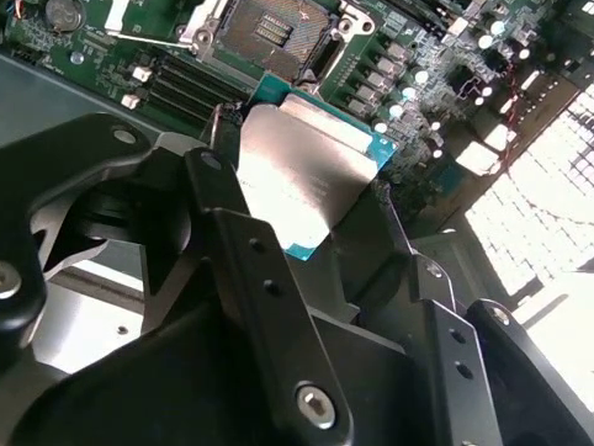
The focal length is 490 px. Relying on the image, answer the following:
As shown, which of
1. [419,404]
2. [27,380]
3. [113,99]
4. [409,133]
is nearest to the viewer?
[27,380]

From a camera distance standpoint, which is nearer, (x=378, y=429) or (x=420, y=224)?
(x=378, y=429)

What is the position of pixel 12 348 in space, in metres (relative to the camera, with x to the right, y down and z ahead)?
(-0.036, 0.016, 0.059)

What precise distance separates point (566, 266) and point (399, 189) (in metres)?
0.135

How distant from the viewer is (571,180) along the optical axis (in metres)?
0.268

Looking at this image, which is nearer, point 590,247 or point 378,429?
point 378,429

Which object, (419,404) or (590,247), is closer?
(419,404)

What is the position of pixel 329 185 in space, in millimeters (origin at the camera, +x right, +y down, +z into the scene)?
(10, -12, 150)

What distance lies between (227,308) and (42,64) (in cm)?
28.3

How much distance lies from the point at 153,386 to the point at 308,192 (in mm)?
96

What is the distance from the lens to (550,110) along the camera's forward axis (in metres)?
0.297

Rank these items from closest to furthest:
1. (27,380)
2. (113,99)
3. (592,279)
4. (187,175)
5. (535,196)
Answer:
1. (27,380)
2. (187,175)
3. (592,279)
4. (535,196)
5. (113,99)

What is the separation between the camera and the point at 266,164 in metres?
0.144

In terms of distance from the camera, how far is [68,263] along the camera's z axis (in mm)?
98

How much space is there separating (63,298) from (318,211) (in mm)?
306

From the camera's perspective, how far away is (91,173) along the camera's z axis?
88mm

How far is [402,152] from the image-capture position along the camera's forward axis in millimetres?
342

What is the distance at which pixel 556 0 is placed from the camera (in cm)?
28.6

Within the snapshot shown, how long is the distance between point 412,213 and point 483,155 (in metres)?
0.073

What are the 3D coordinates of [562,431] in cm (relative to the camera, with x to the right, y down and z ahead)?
(4.9, 3.8, 9.5)

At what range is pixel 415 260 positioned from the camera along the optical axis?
0.410 feet

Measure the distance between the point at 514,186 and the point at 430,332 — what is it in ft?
0.775

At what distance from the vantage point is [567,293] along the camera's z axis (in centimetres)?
23.7
